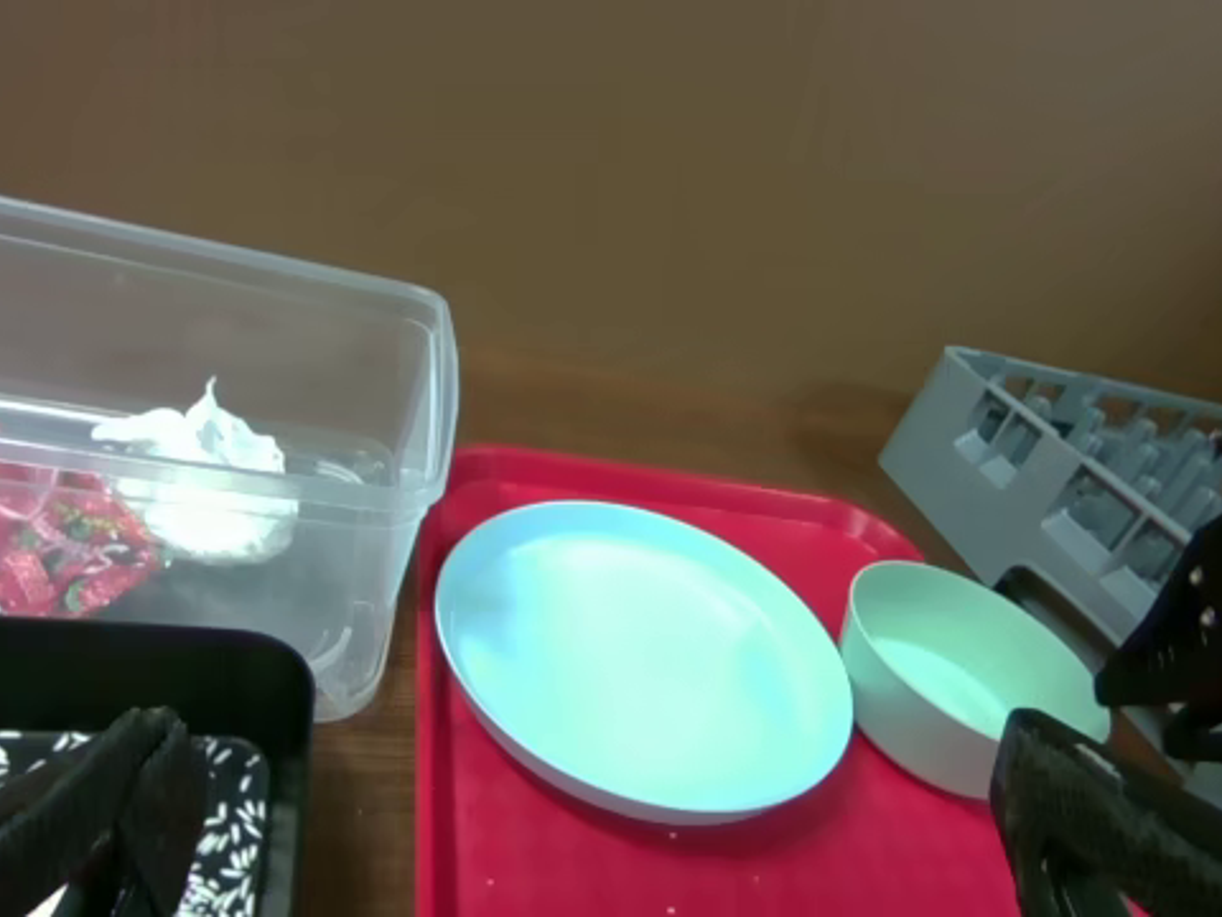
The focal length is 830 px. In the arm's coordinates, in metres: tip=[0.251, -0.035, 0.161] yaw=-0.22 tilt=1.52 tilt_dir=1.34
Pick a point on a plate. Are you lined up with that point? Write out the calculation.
Plate: at (645, 663)
Spot straight below the gripper: below the picture
Gap right in the picture ≈ 0.071 m
Gap up in the picture ≈ 0.211 m
Picture right, in the arm's axes = (cos(yaw), sin(yaw)) = (cos(-0.22), sin(-0.22)) = (0.976, -0.218)
Picture up, in the arm's axes = (-sin(yaw), cos(yaw)) = (0.218, 0.976)
Move = gap right · picture right + gap up · picture up = 0.071 · (0.976, -0.218) + 0.211 · (0.218, 0.976) = (0.115, 0.190) m
New position = tip + move = (0.251, -0.035) + (0.115, 0.190) = (0.366, 0.155) m
Distance to move = √(0.115² + 0.190²) = 0.222 m
Lined up (within 0.02 m)? 0.222 ≥ 0.02, so no
